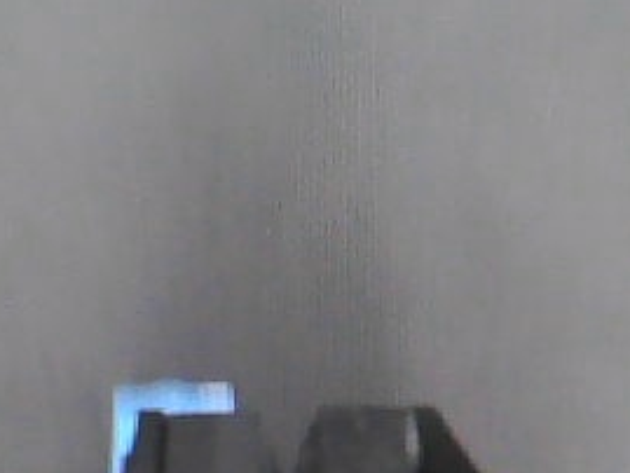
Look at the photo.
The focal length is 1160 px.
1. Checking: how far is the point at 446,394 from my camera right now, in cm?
33.3 cm
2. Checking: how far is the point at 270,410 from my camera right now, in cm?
32.8 cm
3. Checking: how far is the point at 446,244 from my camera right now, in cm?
34.7 cm
